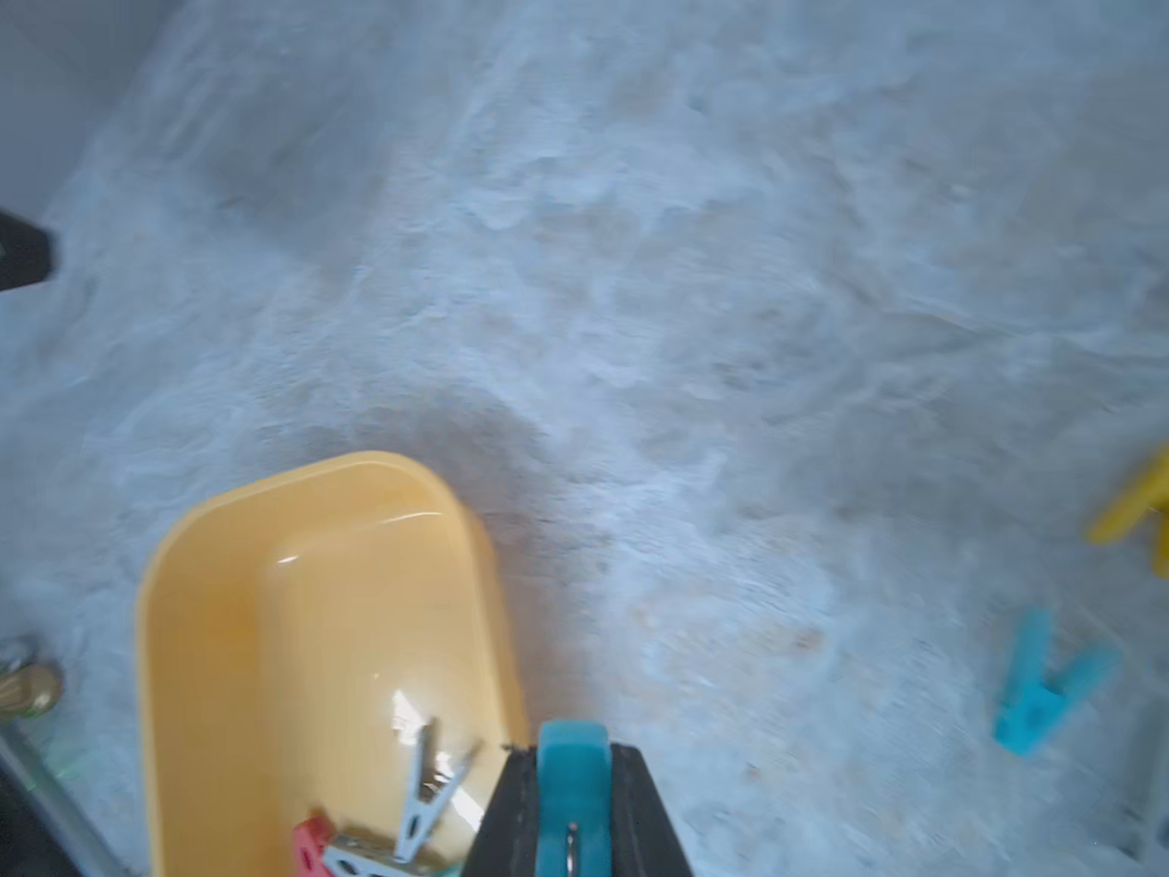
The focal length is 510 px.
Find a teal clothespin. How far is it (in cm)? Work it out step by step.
Location: (574, 752)
Opposite edges: (538, 812), (609, 814)
Apparent span = sqrt((609 - 538)**2 + (814 - 812)**2) = 71 px
Actual span ~ 1.1 cm
Depth = focal length * actual span / apparent span = 510 * 1.1 / 71 = 7.9 cm
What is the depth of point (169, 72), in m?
0.386
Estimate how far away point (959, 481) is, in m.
0.235
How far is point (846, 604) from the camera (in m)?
0.237
